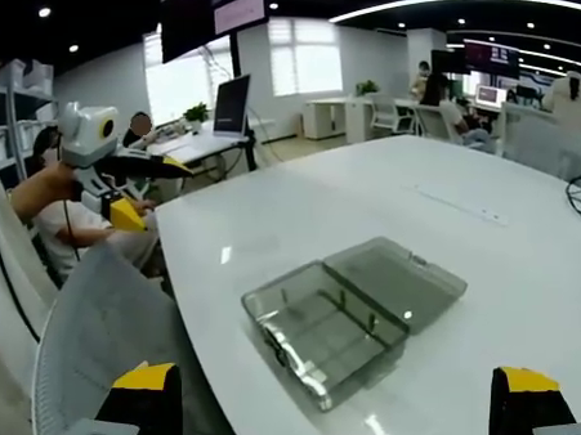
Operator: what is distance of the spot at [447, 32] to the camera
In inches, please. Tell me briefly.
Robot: 166.9 in.
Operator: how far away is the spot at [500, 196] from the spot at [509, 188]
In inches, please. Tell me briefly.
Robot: Estimated: 3.8 in.
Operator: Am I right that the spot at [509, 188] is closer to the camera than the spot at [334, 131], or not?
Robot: yes
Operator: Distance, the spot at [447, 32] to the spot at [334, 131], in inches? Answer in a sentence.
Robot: I get 142.5 in.
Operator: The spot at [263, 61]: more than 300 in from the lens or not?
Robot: no
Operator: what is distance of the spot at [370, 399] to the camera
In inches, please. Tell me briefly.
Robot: About 8.3 in.
